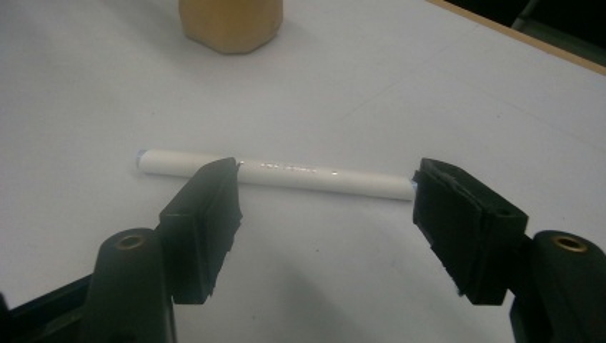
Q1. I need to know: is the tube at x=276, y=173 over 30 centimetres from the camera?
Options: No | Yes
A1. No

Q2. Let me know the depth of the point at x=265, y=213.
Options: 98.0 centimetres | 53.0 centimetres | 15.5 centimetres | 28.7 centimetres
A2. 15.5 centimetres

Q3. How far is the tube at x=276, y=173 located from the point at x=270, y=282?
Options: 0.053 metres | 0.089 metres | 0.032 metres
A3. 0.053 metres

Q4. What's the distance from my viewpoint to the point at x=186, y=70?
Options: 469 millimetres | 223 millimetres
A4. 223 millimetres

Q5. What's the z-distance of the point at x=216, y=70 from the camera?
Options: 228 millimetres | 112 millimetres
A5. 228 millimetres

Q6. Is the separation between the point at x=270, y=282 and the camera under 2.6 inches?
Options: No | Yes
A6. No

